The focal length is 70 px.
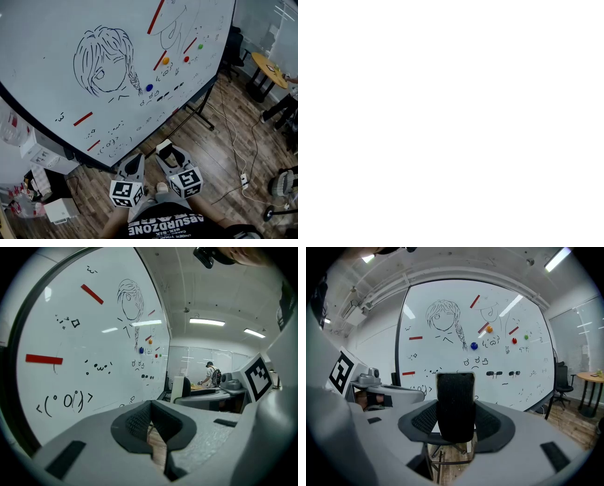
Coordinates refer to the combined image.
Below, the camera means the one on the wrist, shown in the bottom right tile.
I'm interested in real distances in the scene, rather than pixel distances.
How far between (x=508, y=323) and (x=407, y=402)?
499 mm

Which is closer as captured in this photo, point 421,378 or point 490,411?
point 490,411

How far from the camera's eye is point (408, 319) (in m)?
0.264

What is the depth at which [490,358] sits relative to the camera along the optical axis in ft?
0.918

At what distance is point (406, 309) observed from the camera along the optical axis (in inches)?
10.36

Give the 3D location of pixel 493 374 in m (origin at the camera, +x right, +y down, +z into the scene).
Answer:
(0.158, 0.035, 0.279)

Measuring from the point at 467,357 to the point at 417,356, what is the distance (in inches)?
7.91

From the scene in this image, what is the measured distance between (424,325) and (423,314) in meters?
0.065

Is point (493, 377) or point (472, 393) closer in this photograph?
point (472, 393)

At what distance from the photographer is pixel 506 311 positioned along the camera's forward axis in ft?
0.950

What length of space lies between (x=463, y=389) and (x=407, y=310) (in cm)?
44.3

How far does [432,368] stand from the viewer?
0.880 feet

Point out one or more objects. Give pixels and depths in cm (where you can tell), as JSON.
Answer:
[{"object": "eraser", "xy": [455, 403], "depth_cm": 9.4}, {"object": "whiteboard", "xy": [525, 380]}]

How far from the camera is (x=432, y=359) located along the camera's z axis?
0.268 metres

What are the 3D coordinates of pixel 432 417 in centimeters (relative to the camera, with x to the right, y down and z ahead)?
(-3.4, 7.6, 8.8)

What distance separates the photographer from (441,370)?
0.270m

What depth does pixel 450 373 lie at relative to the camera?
0.103 metres

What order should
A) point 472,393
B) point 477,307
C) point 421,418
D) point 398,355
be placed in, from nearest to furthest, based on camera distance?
point 421,418 → point 472,393 → point 398,355 → point 477,307
